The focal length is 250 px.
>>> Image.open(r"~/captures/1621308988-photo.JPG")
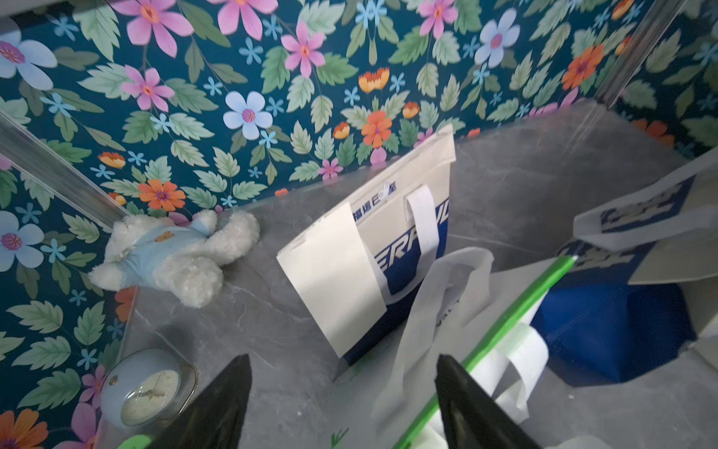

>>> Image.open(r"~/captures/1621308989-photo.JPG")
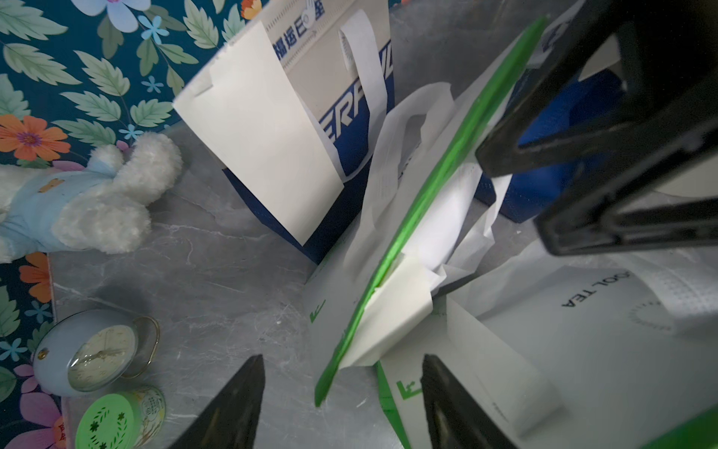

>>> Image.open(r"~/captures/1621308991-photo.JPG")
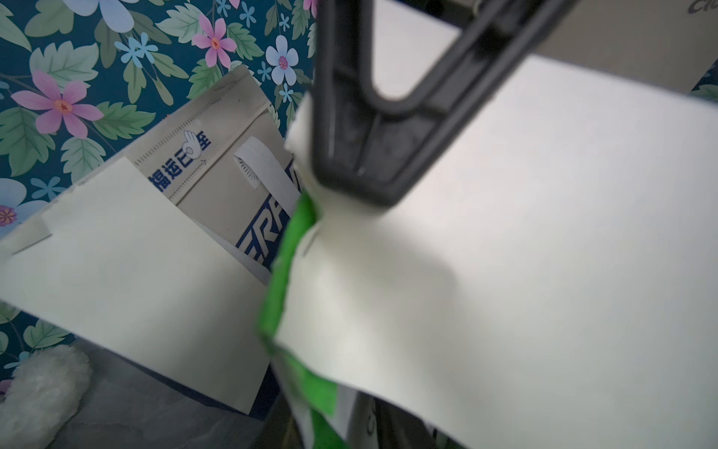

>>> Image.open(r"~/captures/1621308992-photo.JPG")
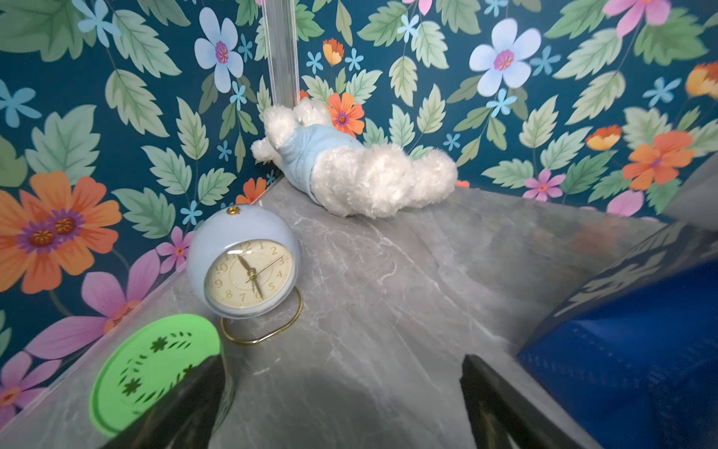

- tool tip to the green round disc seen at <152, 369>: 0.139 m
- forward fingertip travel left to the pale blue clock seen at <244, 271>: 0.106 m
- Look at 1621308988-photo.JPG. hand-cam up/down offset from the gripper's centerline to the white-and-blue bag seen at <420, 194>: 0.002 m up
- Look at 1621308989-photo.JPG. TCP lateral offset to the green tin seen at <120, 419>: 0.258 m to the left
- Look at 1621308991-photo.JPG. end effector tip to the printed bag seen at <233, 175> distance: 0.169 m
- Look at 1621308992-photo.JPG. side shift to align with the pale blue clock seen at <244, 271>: 0.084 m to the left
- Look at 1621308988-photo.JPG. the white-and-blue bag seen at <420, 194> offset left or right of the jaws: 0.073 m to the right
